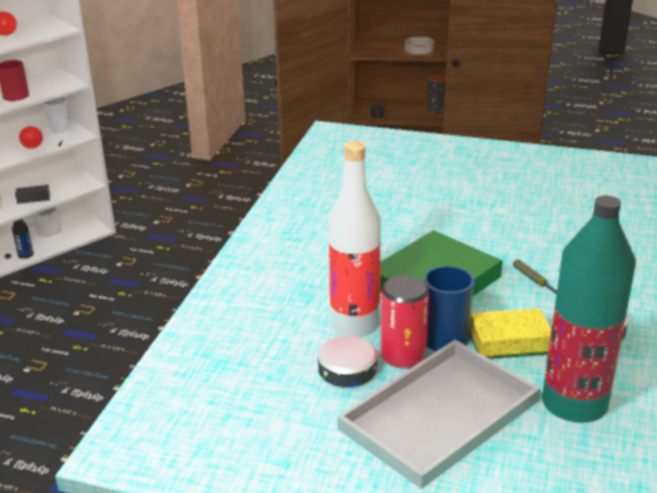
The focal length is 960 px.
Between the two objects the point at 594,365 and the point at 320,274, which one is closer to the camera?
the point at 594,365

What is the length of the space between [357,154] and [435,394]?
34.7 cm

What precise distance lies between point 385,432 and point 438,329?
0.197 meters

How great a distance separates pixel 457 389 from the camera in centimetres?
133.5

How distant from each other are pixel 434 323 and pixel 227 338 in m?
0.313

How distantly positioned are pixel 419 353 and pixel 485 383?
0.333 feet

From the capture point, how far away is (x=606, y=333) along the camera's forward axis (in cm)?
120.2

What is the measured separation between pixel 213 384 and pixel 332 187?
0.610 meters

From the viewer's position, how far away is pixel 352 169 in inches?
51.98

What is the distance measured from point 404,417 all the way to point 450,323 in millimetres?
168

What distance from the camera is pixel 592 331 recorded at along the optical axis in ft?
3.937

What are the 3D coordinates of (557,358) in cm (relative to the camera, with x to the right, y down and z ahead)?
(29.6, 14.5, 125.0)

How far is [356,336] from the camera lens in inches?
54.61

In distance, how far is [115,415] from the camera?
1298 mm

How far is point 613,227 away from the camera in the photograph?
1.154m

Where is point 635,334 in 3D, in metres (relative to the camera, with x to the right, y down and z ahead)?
(0.456, 0.131, 1.443)

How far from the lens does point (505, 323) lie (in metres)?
1.409

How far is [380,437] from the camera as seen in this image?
1.255 m

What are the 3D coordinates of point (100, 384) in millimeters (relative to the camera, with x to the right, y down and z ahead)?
(-604, 366, 2505)
